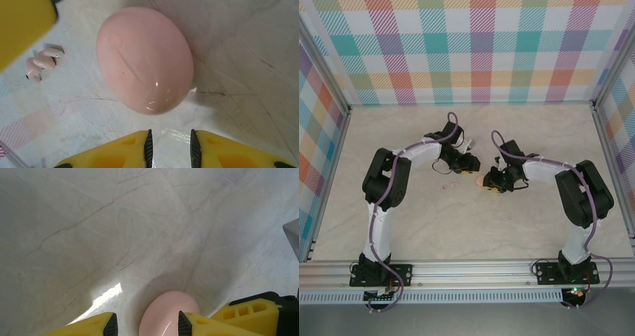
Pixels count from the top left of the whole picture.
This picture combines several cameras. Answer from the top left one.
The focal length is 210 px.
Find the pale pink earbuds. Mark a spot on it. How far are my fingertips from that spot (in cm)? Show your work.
Where the fingertips would meet: at (170, 141), depth ≈ 9.3 cm
Pale pink earbuds: at (42, 61), depth ≈ 16.6 cm
Forward = object depth - fingertip depth = 16.6 - 9.3 = 7.3 cm
Right of the fingertips ≈ -10.1 cm
Down from the fingertips ≈ -3.6 cm
Total distance = √(forward² + right² + down²) = √(7.3² + (-10.1)² + (-3.6)²) = 13.0 cm
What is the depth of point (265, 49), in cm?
7.2
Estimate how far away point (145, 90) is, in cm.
8.6
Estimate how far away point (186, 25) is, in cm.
8.7
